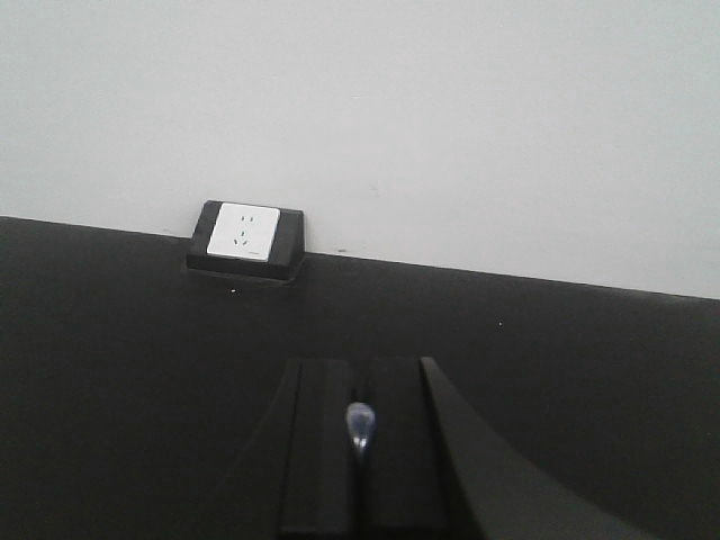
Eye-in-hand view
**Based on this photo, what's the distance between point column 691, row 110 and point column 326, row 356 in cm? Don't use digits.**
fifty-two centimetres

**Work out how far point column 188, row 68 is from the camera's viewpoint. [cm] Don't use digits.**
seventy-two centimetres

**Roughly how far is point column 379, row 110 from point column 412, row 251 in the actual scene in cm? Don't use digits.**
twenty-one centimetres

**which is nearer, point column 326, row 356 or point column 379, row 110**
point column 326, row 356

